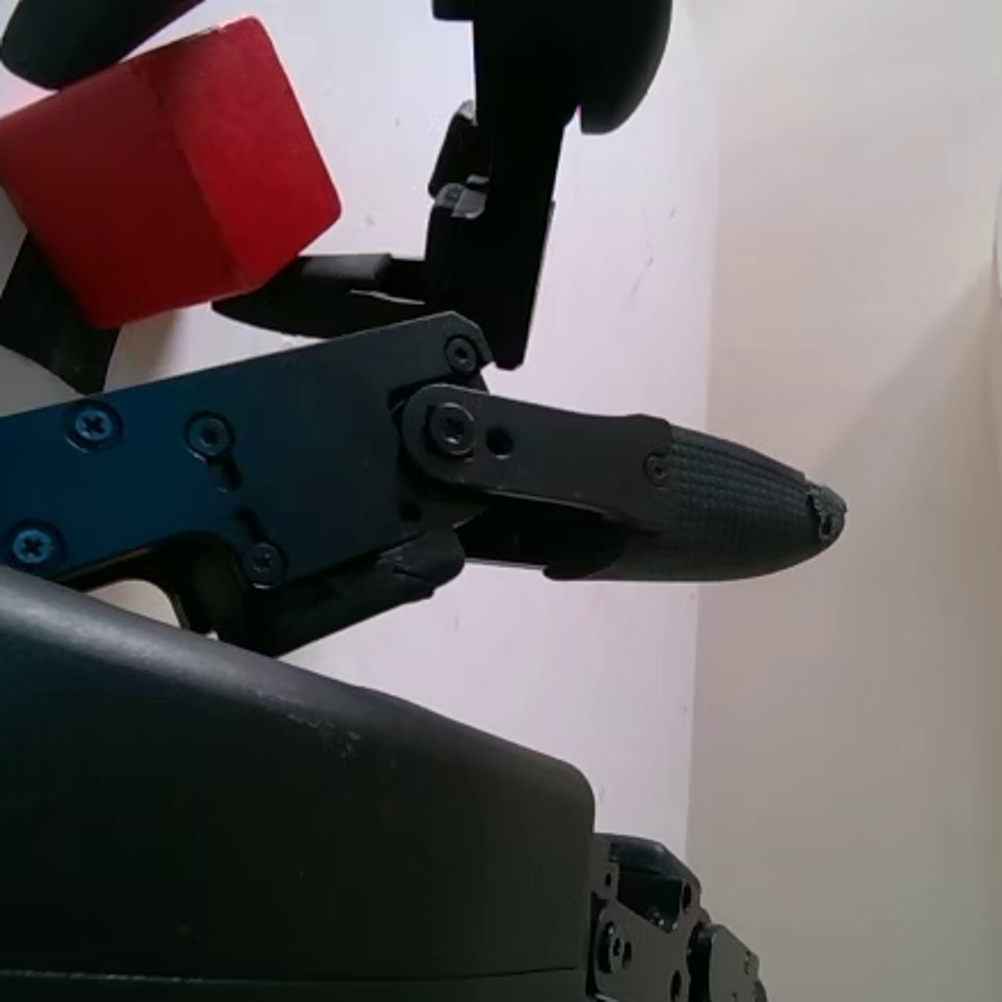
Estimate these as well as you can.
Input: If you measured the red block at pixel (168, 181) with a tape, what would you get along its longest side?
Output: I'd put the red block at pixel (168, 181) at 66 mm.
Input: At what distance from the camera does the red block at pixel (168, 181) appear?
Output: Its depth is about 183 mm.
